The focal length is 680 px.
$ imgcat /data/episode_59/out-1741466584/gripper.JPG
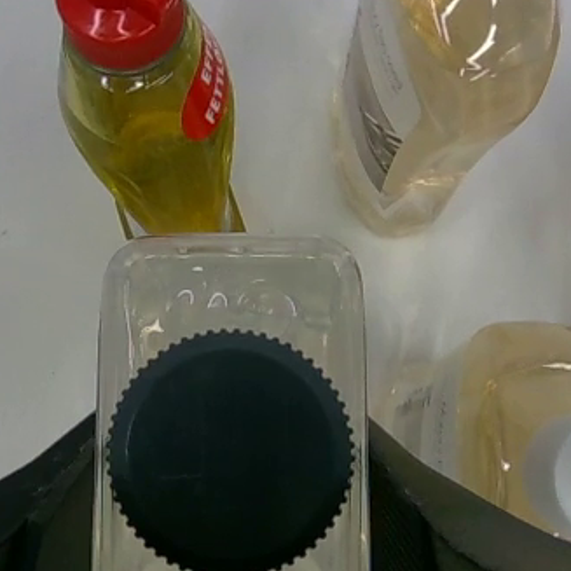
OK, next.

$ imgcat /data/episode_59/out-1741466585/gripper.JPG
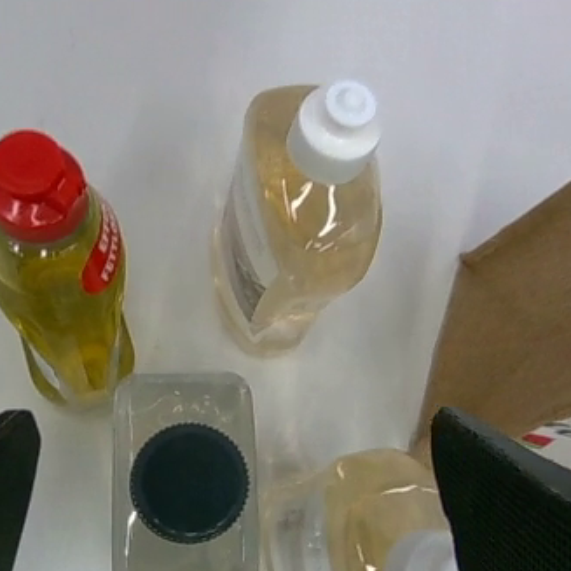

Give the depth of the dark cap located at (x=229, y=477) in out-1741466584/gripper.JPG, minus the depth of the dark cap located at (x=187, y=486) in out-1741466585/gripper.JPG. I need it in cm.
-9.9 centimeters.
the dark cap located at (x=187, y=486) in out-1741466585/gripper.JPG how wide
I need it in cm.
3.4 centimeters.
